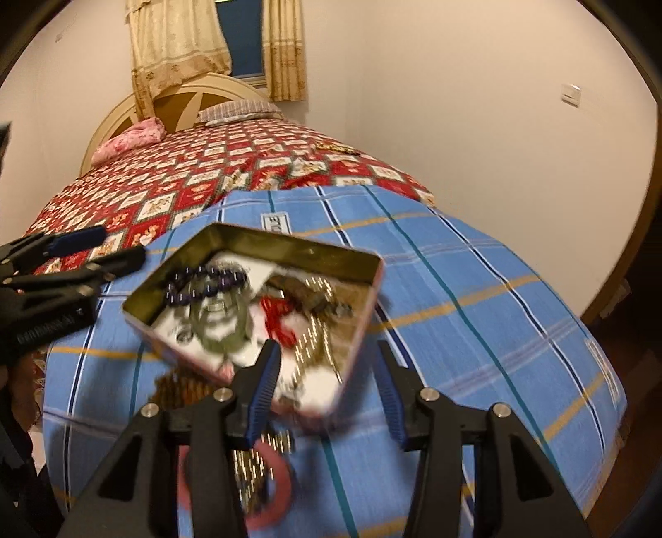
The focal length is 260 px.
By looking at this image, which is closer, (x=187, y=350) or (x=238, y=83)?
(x=187, y=350)

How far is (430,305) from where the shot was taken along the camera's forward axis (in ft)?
0.75

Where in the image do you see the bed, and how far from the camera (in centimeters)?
(174,174), 58.3 centimeters

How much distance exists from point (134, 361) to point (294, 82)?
2.31 metres

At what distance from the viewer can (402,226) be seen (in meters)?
0.32

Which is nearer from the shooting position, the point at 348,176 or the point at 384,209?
the point at 384,209

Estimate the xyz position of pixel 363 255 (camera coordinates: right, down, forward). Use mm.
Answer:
(36, -24, 223)

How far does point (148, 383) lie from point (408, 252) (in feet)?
0.98

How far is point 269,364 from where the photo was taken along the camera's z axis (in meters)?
0.10

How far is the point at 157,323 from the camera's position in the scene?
0.21 meters

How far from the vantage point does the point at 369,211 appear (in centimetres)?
34.5

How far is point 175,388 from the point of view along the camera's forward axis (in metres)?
0.16

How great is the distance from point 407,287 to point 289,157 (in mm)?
488

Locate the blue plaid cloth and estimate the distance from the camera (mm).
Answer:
(476, 290), 234 mm

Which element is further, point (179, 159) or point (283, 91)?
point (283, 91)

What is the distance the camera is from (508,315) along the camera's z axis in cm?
20.6

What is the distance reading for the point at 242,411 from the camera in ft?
0.23

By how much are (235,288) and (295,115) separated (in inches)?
92.24

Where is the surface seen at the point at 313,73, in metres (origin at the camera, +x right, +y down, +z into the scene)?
(-0.091, -1.890, 1.722)
